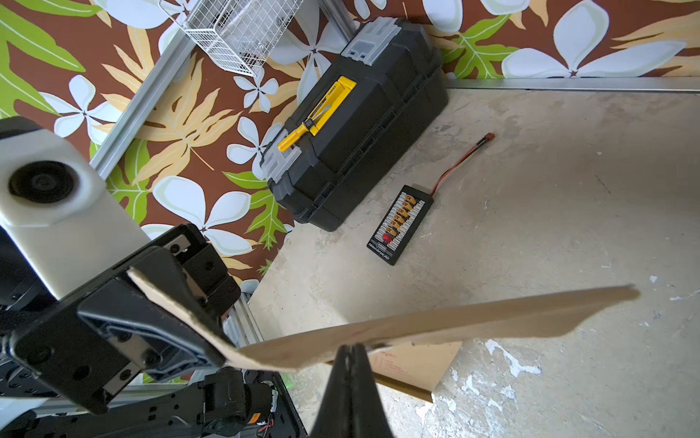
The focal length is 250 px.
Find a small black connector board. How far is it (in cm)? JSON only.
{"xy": [412, 204], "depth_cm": 47.6}
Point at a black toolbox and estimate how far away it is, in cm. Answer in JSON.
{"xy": [322, 177], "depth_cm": 48.4}
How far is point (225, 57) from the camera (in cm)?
43.7
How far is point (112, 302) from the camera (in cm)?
12.4
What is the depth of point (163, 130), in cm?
49.4
